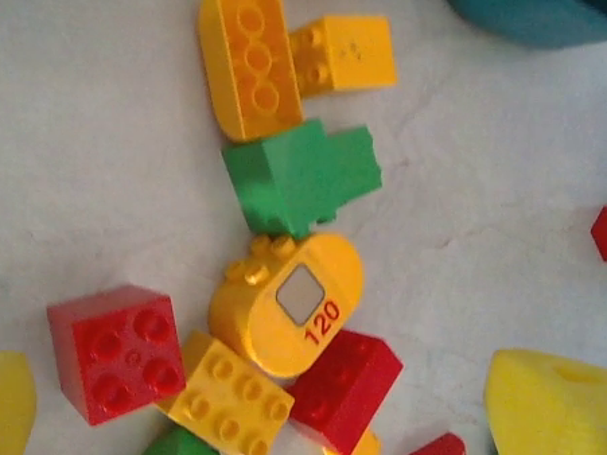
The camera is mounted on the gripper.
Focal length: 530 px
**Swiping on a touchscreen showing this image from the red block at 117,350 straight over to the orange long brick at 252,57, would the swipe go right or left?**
right

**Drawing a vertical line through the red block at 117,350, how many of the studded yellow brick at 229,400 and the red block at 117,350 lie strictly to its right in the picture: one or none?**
one

